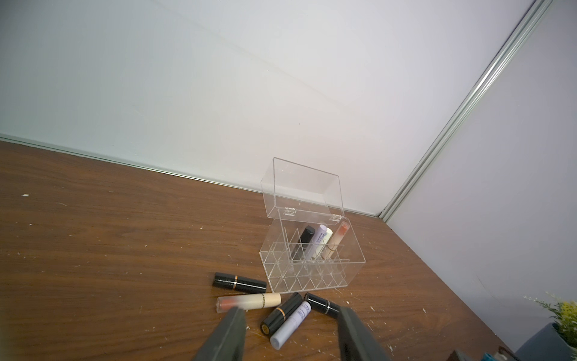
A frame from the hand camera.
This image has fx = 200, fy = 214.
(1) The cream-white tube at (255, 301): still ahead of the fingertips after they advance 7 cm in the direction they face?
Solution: yes
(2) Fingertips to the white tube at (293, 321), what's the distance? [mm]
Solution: That's about 228 mm.
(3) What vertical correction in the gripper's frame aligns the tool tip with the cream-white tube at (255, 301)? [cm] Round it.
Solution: Go 17 cm down.
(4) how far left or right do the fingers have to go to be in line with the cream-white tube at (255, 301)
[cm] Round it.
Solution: Around 5 cm to the left.
